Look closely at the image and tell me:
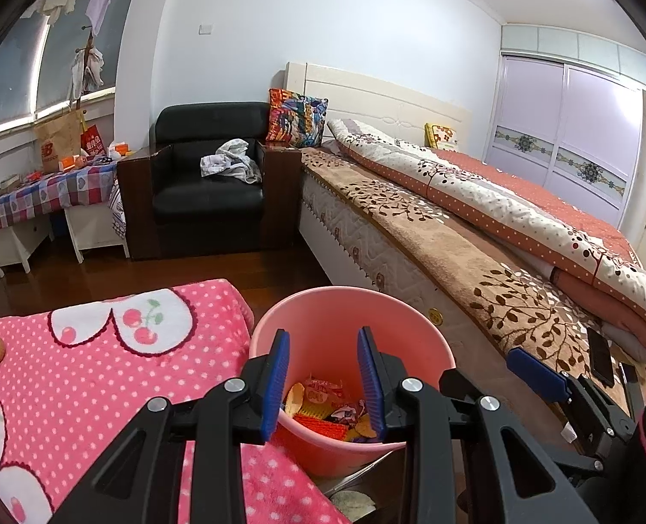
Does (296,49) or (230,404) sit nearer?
(230,404)

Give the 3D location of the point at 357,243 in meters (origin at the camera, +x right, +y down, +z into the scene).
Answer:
(0.110, -0.060, 0.845)

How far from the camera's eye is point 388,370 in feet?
0.296

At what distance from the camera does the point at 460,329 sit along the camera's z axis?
18.35 inches

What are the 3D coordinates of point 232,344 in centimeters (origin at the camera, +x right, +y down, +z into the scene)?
(-10.2, 9.4, 27.7)

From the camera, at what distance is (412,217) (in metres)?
0.704

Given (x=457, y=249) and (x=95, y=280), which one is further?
(x=95, y=280)

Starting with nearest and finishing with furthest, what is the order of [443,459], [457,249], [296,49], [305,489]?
1. [443,459]
2. [305,489]
3. [457,249]
4. [296,49]

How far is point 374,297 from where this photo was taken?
352 mm

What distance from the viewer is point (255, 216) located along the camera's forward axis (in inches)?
49.37

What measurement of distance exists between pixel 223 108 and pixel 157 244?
940mm

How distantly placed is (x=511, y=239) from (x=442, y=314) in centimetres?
30.0

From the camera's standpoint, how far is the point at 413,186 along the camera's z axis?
90.7cm

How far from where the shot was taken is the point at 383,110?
69.39 inches

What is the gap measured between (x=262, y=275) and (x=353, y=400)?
2.979 feet

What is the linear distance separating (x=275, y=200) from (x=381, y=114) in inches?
47.01

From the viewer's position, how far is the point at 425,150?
1.636 meters
